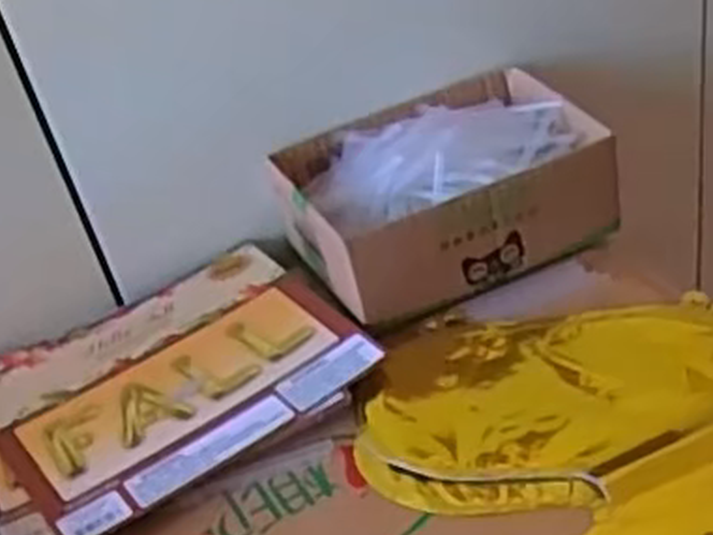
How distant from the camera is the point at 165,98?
717mm

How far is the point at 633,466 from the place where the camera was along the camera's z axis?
1.729 ft

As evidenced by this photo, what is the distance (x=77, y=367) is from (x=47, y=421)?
48mm

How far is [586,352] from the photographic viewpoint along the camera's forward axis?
609mm

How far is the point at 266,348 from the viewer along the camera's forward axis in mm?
645

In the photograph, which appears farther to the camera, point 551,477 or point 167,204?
point 167,204

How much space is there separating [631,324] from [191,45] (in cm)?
32.6

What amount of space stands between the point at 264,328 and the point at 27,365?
143mm

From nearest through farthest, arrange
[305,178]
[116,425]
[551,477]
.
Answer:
1. [551,477]
2. [116,425]
3. [305,178]

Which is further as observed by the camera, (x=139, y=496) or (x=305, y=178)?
(x=305, y=178)

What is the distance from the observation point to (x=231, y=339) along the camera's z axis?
65.9 centimetres

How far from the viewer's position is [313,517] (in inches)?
21.79

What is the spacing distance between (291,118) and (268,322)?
17.4 centimetres

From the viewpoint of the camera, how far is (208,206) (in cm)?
76.0

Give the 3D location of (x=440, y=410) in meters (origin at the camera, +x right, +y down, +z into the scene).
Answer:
(0.046, 0.078, 0.594)

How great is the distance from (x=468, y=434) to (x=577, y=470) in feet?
0.21

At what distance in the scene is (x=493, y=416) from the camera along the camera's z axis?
0.58 metres

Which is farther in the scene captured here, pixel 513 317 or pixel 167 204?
pixel 167 204

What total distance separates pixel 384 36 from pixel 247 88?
4.15 inches

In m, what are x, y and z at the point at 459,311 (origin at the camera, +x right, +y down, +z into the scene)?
(0.062, 0.026, 0.661)

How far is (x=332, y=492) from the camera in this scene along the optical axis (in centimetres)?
56.2

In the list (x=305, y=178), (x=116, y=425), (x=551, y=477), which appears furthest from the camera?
(x=305, y=178)

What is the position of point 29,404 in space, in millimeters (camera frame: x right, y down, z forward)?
(-183, 78, 645)
